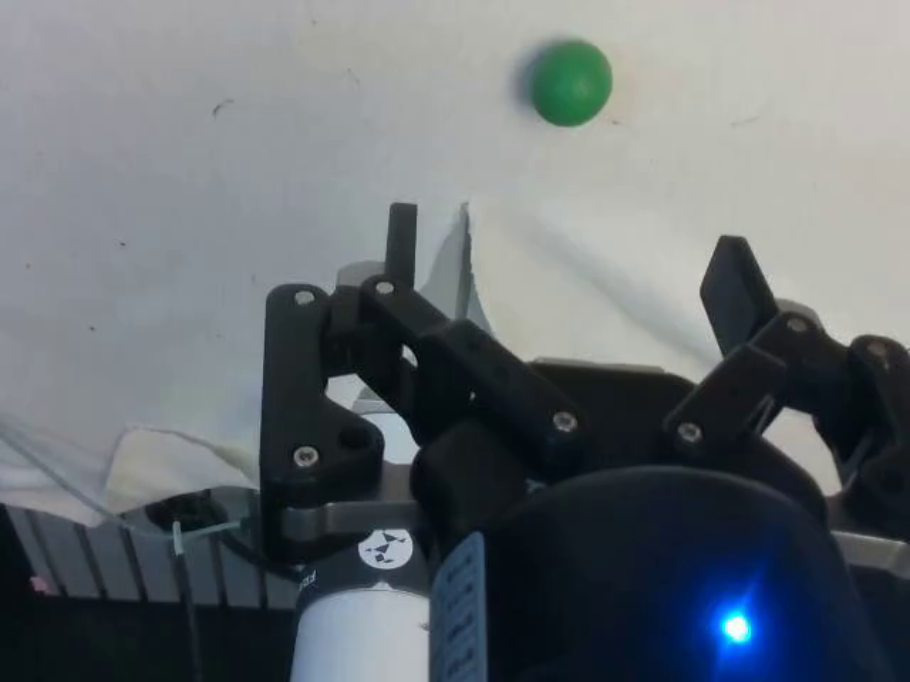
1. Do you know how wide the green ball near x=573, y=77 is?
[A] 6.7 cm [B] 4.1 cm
B
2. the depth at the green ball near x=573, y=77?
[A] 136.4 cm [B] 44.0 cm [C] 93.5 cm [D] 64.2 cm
B
